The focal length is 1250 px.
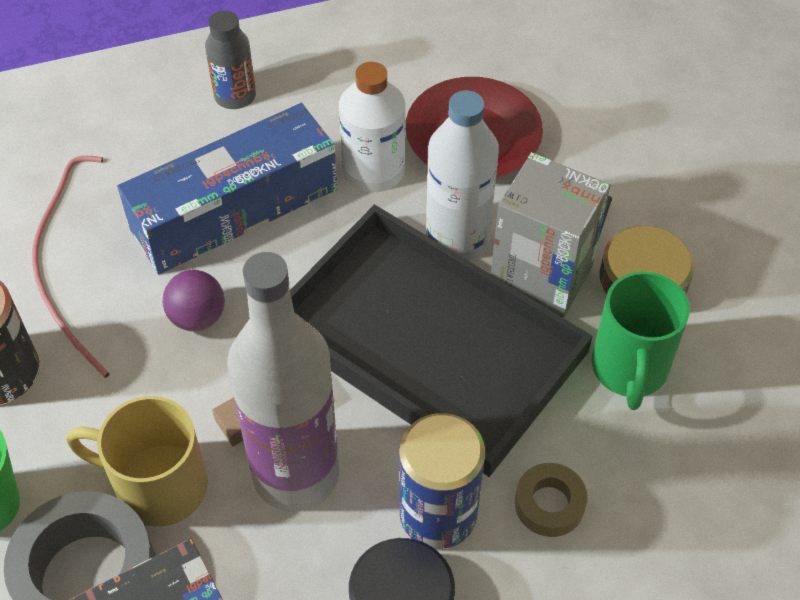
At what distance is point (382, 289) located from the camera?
3.899 ft

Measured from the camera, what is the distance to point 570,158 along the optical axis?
1.283 metres

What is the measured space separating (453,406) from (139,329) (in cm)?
30.2

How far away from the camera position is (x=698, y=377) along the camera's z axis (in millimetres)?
1138

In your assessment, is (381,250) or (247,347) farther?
(381,250)

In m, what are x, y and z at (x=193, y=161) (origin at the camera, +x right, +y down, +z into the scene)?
(-0.196, -0.131, 1.188)

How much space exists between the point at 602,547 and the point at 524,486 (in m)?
0.082

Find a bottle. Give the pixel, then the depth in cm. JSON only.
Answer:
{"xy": [462, 178], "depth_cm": 110.6}

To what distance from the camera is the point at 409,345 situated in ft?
3.784

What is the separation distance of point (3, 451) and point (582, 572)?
0.479 metres

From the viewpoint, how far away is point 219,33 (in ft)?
4.071

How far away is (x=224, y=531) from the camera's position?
3.457 ft

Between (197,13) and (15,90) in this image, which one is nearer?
(15,90)

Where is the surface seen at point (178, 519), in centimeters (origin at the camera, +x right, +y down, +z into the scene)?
(-18.7, 18.5, 105.5)

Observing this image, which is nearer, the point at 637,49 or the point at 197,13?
the point at 637,49

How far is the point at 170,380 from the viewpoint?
1136 millimetres

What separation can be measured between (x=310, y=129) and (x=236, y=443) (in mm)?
317

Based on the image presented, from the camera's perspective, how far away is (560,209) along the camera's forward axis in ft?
3.557
